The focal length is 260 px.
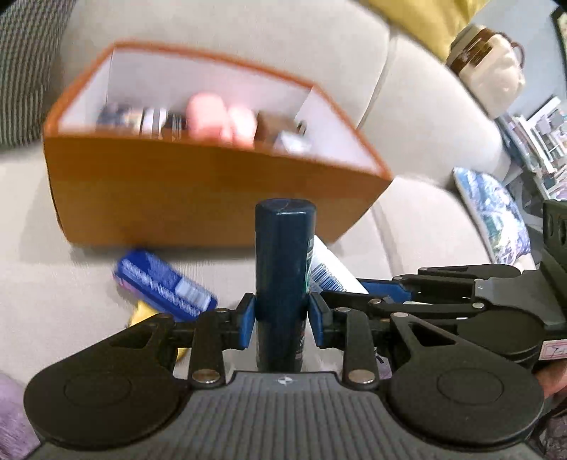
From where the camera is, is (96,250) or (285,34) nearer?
(96,250)

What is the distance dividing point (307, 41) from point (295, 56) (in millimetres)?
32

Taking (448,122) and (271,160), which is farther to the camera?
(448,122)

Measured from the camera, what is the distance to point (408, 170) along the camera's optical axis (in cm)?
57.7

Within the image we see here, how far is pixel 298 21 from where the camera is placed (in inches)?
11.23

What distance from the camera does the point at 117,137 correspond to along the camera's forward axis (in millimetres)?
126

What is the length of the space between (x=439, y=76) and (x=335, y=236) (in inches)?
18.21

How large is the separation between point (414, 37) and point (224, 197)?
0.509 metres

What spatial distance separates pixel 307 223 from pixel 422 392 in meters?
0.080

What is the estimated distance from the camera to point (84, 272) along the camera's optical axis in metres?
0.192

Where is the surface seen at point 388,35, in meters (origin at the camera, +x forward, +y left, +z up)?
(0.346, -0.177, 0.364)

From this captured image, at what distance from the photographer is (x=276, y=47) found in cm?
30.4

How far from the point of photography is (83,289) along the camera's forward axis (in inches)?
7.26

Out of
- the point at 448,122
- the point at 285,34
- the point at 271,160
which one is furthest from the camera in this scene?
the point at 448,122

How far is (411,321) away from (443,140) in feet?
2.077

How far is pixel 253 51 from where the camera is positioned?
0.975 ft

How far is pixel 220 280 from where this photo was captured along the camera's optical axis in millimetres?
259

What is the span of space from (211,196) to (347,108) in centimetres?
33.3

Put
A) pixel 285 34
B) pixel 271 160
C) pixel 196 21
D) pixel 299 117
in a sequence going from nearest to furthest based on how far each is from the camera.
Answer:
pixel 271 160 < pixel 196 21 < pixel 285 34 < pixel 299 117

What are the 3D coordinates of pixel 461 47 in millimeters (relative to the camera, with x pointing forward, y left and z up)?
(472, -485, 534)

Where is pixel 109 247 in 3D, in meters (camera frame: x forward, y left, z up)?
(0.217, 0.184, -0.013)

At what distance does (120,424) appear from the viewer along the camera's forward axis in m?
0.035

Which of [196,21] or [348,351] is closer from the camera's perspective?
[348,351]
